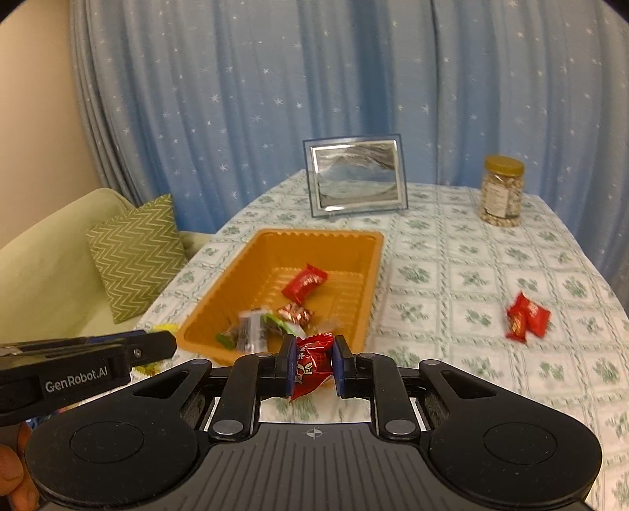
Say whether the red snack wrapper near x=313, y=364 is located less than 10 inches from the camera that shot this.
Yep

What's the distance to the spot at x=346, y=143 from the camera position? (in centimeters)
Approx. 58.2 centimeters

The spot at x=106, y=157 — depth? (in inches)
Approx. 42.3 inches

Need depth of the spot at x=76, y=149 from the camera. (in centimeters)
Approx. 99.5 centimeters

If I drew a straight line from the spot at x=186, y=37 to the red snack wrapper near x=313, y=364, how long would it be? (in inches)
Approx. 43.5 inches

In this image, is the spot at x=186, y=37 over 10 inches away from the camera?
Yep

